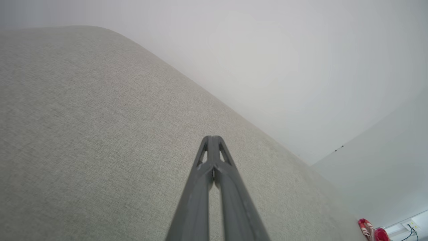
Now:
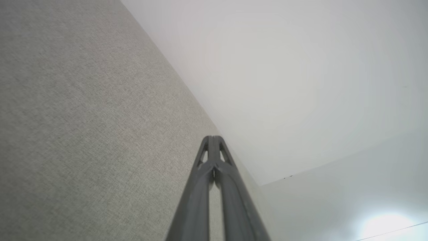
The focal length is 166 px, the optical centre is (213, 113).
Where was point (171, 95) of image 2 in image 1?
[192, 100]
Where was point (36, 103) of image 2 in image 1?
[95, 132]
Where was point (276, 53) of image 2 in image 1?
[280, 28]
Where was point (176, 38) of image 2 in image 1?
[184, 52]
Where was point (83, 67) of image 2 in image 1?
[118, 98]
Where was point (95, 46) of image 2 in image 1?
[122, 80]
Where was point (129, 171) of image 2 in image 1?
[175, 167]
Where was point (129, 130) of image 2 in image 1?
[166, 135]
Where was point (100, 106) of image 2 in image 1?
[139, 123]
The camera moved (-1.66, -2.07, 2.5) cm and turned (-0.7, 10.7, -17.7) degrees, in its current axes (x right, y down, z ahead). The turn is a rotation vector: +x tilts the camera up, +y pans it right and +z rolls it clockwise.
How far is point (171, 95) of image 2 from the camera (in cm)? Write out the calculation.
In image 1: (192, 100)
Lens distortion: small
Corrected for the turn = (192, 100) rotated by (0.7, -10.7, 17.7) degrees = (165, 87)
Parallax in y = 87 - 95 = -8 px, too small to triangulate
Estimated depth ≈ 34.2 cm
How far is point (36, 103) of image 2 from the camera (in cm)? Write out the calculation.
In image 1: (95, 132)
Lens distortion: too large to triangulate
Estimated depth ≈ 14.3 cm
